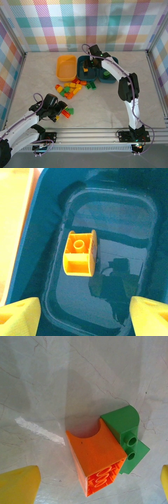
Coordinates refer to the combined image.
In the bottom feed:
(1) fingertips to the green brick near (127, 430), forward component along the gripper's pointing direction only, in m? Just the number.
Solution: 0.016
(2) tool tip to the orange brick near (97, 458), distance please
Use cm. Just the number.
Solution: 1.0
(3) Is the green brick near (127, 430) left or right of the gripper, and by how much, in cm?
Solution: 1.9 to the right
